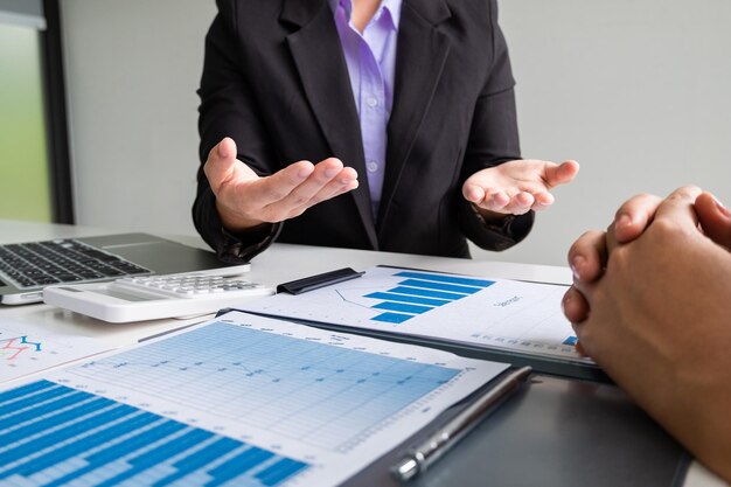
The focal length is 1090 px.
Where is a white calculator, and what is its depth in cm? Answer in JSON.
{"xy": [155, 296], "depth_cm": 83.9}
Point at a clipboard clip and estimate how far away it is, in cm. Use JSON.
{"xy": [318, 280], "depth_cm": 92.3}
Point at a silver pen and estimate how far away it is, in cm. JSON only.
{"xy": [457, 428], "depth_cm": 59.4}
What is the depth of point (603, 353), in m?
0.665
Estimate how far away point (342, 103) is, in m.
1.240
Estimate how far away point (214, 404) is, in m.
0.634
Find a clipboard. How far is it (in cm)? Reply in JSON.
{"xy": [432, 342], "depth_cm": 74.3}
